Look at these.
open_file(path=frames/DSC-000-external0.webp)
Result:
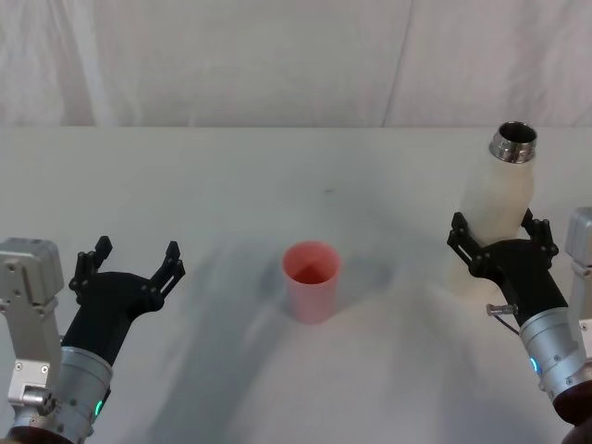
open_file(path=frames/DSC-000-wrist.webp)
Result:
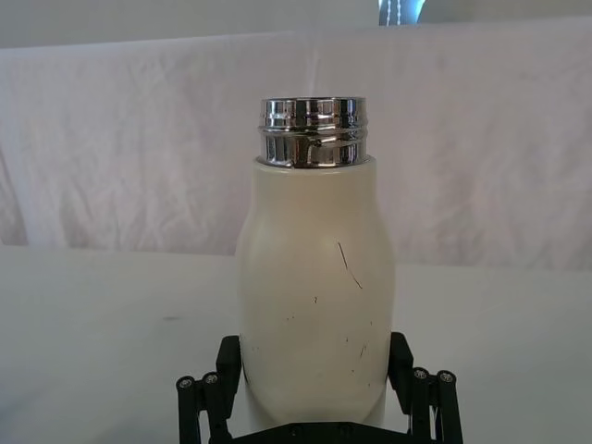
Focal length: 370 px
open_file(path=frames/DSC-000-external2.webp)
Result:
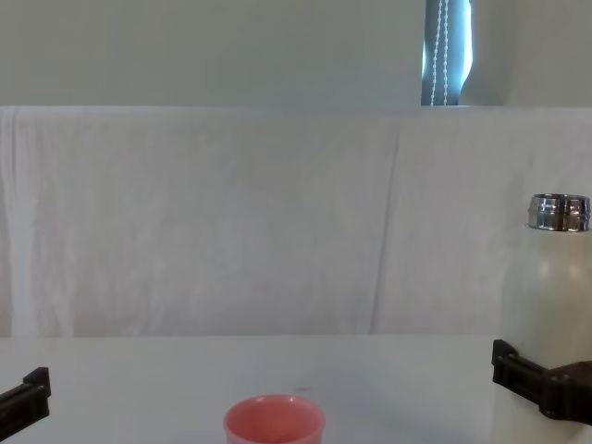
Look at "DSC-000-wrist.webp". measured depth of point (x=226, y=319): 393 millimetres
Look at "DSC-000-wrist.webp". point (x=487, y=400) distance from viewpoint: 286 millimetres
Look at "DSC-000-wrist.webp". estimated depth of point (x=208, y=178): 586 millimetres
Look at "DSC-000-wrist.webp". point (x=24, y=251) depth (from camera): 577 millimetres
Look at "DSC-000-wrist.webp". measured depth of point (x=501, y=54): 466 millimetres
